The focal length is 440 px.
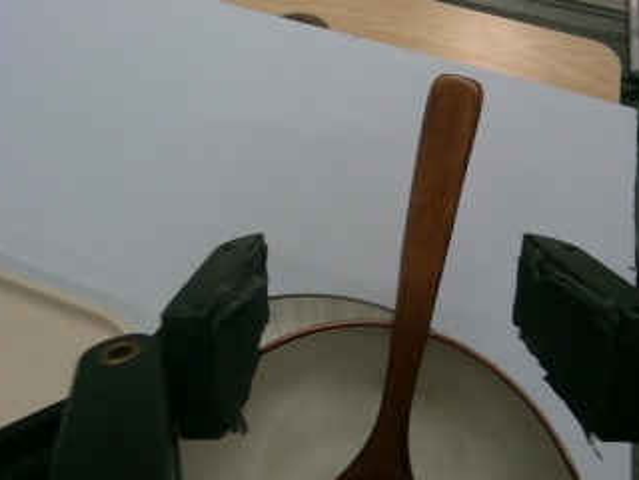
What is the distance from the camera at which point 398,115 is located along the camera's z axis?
26.7 centimetres

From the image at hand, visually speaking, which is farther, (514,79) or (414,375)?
(514,79)

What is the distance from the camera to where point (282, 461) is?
0.15m

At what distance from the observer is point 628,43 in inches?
45.50

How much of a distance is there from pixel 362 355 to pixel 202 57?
24.3 centimetres

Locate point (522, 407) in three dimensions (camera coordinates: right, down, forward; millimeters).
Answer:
(58, 48, 120)

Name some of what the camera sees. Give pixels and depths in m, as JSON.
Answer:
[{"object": "wooden spoon", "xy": [426, 271], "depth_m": 0.121}, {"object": "tray", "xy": [2, 331], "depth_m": 0.204}, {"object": "pale worktop", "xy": [130, 129], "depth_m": 0.266}, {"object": "bowl", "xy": [450, 421], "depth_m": 0.130}]

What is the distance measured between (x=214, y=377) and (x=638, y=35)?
153.1 cm

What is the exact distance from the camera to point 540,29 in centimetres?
33.6

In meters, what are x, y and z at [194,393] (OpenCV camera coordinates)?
(-0.020, 0.025, 0.073)

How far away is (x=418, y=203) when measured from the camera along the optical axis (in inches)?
4.83

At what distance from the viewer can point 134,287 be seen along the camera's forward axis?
21.7cm

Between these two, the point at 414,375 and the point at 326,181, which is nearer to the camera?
the point at 414,375

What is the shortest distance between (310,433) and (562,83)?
30.3 centimetres

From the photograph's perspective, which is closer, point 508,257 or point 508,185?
point 508,257

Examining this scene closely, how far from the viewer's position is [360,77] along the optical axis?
284 mm

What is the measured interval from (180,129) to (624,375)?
254mm

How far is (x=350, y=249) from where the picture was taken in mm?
224
